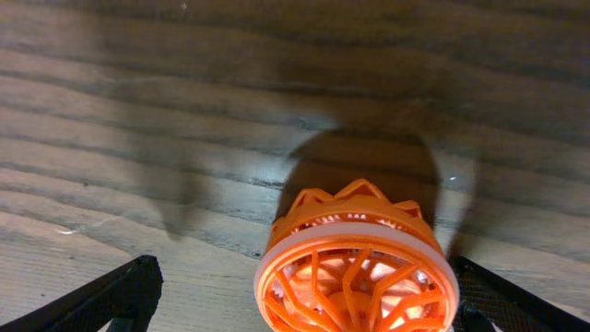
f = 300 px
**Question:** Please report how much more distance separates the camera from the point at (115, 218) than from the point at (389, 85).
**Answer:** 3.5 cm

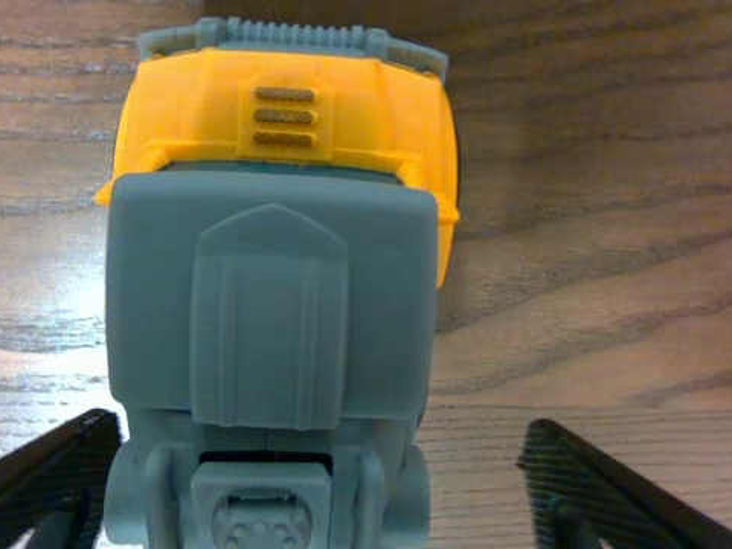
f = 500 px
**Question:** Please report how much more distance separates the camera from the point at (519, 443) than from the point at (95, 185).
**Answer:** 3.7 cm

